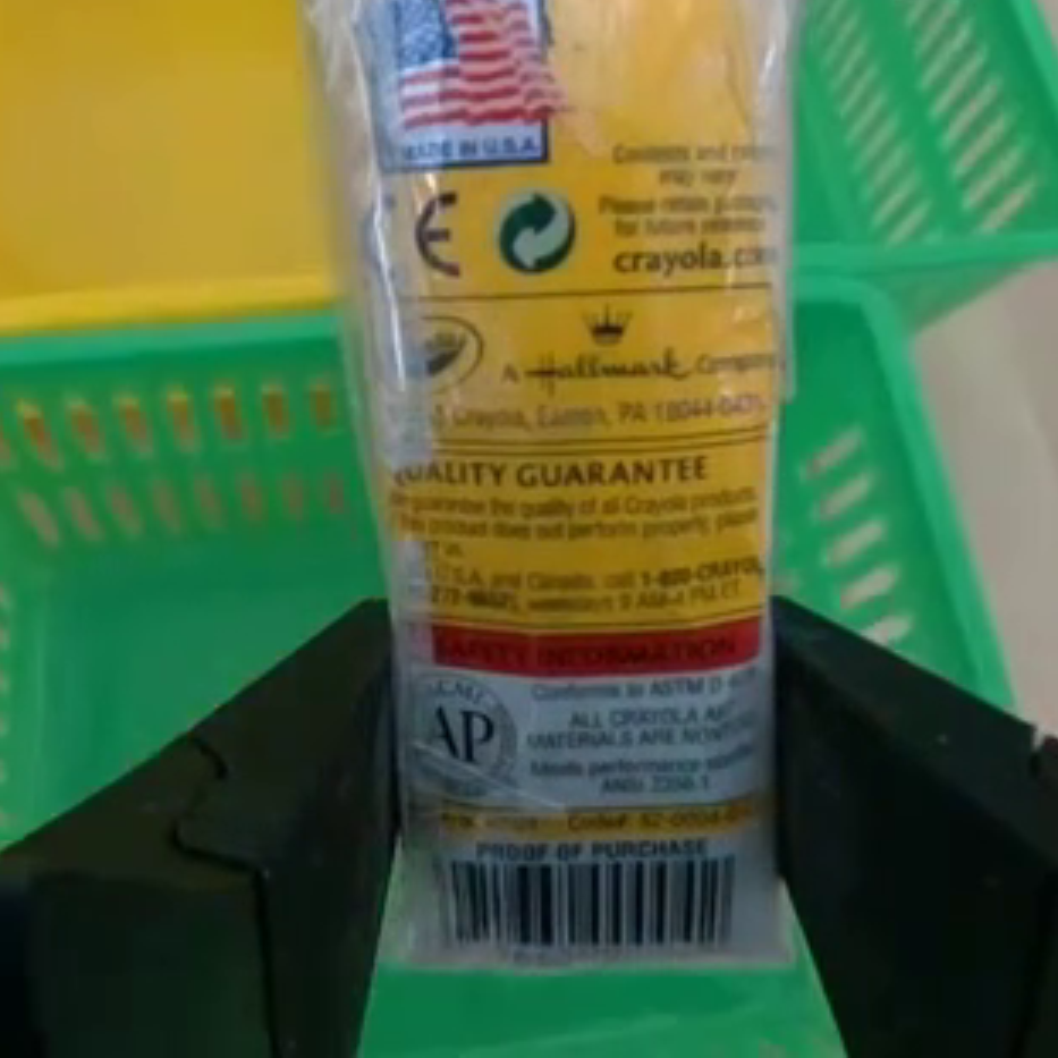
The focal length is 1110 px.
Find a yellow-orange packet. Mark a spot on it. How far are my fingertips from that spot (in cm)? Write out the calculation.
Where the fingertips would meet: pixel (561, 645), depth ≈ 10.9 cm
Yellow-orange packet: pixel (569, 280), depth ≈ 8.1 cm
Forward = object depth - fingertip depth = 8.1 - 10.9 = -2.8 cm
Right of the fingertips ≈ -0.2 cm
Down from the fingertips ≈ -3.1 cm
Straight-line distance = √(forward² + right² + down²) = √((-2.8)² + (-0.2)² + (-3.1)²) = 4.2 cm
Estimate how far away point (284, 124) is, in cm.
23.6
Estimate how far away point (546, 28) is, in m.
0.080
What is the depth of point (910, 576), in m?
0.149
